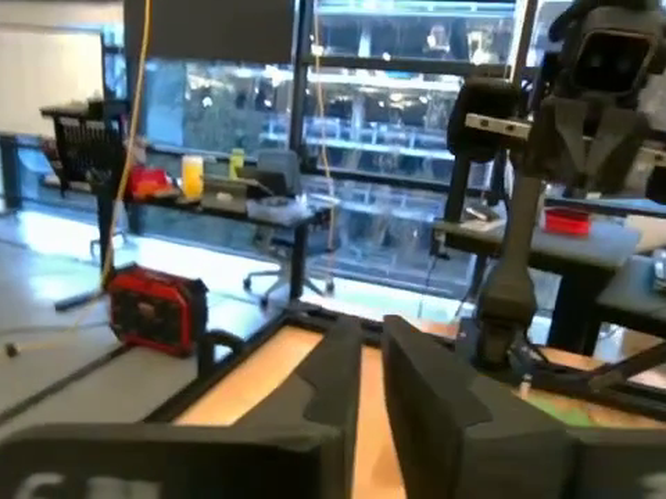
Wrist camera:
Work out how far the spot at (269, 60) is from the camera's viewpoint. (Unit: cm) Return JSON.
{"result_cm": 337.1}
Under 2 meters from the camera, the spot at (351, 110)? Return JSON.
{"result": false}
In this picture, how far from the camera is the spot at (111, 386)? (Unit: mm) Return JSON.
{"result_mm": 2014}
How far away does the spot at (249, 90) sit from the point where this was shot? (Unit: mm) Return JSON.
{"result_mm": 3700}
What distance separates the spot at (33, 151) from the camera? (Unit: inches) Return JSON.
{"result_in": 161.1}
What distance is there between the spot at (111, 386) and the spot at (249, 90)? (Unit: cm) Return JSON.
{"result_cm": 258.5}
